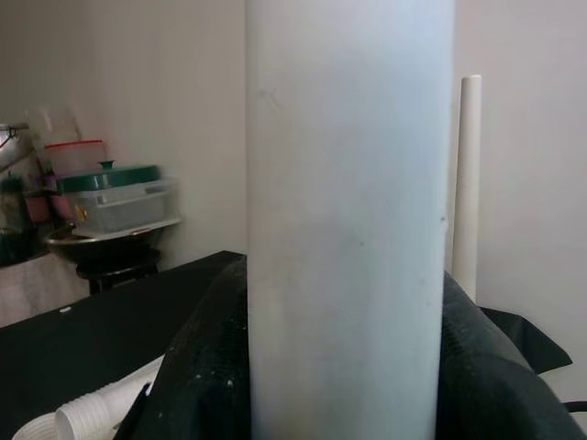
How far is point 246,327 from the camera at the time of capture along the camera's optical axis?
0.062 meters

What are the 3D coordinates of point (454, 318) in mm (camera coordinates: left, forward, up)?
(-27, 61, -16)

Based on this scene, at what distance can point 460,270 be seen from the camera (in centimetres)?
59.3

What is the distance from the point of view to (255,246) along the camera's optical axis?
59mm

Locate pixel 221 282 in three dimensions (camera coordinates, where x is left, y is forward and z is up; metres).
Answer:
(0.013, 0.070, -0.012)

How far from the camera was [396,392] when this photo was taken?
0.184 feet

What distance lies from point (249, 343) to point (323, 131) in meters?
0.035

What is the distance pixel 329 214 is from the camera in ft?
0.179

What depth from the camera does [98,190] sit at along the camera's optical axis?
969 mm

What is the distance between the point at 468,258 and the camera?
0.586 meters

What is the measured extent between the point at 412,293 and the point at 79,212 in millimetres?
1172

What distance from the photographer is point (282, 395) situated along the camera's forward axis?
5.8cm

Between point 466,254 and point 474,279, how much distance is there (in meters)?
0.042

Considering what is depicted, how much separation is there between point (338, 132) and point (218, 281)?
0.036m

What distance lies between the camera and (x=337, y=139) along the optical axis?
5.5cm

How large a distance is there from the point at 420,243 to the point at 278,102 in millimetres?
30

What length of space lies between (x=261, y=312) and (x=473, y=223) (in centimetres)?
59.3

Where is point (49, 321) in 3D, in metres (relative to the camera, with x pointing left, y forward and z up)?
(0.521, 0.796, -0.219)
